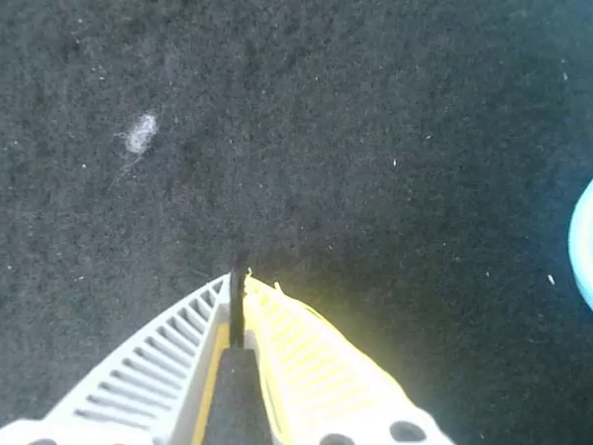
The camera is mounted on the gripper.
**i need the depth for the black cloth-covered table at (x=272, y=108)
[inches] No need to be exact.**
Approx. 6 in.

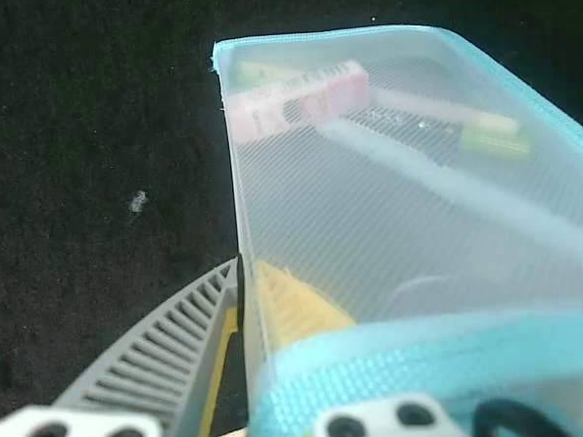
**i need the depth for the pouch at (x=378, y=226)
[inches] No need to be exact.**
Approx. 7 in.

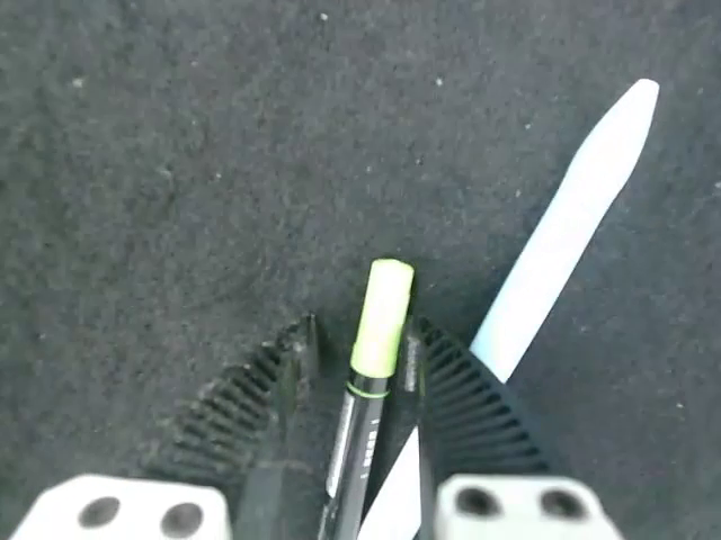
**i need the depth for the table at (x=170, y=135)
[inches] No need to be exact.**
Approx. 4 in.

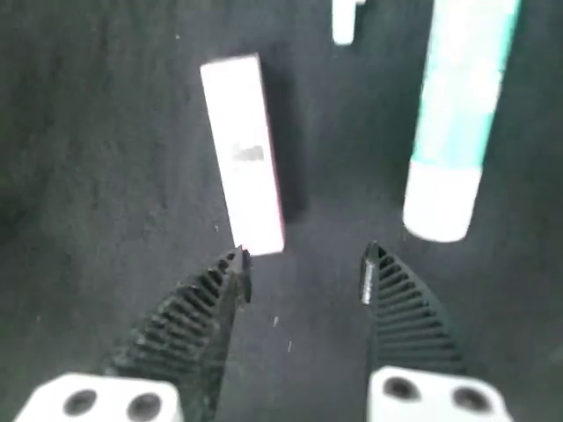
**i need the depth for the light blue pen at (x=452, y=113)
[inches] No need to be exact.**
Approx. 4 in.

